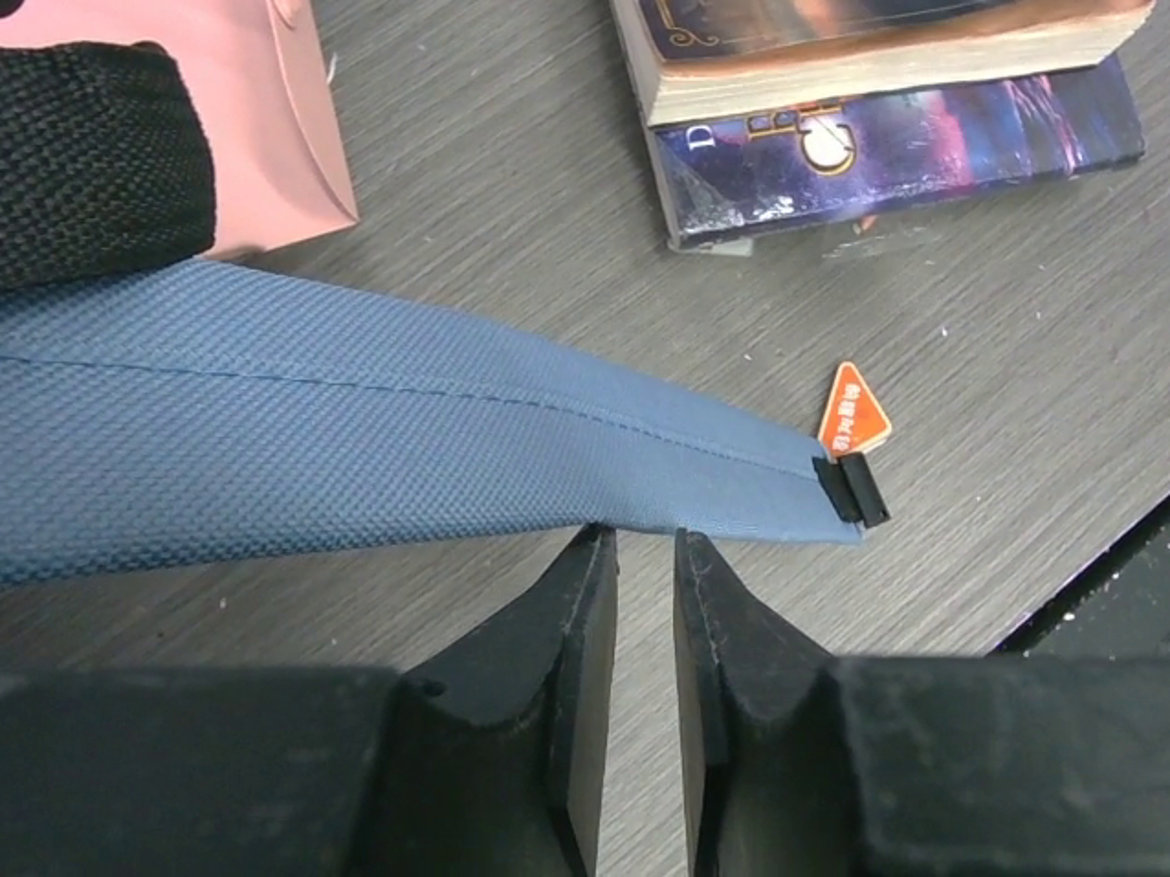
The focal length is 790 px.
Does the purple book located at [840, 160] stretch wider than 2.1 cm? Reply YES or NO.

YES

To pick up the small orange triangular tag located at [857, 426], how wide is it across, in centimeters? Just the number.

2.9

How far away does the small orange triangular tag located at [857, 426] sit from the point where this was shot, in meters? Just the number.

0.354

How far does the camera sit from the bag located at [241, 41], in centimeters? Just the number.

25.5

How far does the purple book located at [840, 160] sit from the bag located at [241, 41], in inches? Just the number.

8.8

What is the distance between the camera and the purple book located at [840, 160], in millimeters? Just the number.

326

